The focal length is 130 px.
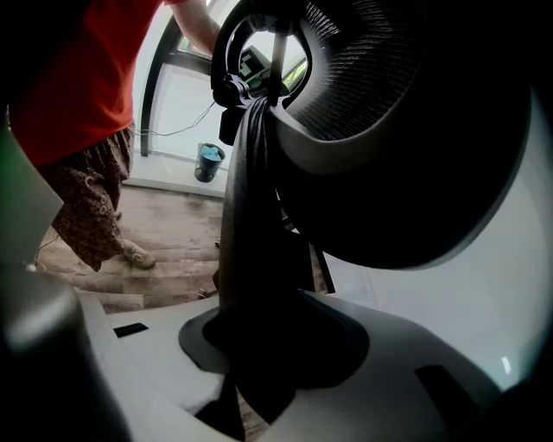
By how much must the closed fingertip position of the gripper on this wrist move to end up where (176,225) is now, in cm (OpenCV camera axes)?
(-72.9, -1.3, 71.3)

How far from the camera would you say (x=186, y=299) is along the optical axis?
2.110ft

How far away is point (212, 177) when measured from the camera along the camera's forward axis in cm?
107.2

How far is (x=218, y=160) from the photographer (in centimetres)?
92.9

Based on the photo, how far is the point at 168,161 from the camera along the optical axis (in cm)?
88.6

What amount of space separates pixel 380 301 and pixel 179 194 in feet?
5.50

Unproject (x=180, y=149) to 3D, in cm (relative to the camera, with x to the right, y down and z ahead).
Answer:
(-89.0, -64.9, 95.0)

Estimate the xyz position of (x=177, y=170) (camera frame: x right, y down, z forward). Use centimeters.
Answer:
(-84.9, -42.6, 91.6)

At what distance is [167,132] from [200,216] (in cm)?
79.6

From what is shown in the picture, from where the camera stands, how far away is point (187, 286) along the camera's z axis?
68.6 centimetres

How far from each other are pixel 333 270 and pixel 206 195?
153.0 cm

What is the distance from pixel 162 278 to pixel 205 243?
0.38m

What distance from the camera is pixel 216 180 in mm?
1128

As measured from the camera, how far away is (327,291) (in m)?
1.35

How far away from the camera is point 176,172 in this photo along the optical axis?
0.90 metres

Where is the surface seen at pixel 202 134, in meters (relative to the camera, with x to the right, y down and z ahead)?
(-0.689, -0.798, 0.982)

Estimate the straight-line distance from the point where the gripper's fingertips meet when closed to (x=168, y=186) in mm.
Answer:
1186

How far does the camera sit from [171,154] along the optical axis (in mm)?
903

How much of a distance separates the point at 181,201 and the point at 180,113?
0.73 m

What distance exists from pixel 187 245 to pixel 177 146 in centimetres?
89.7
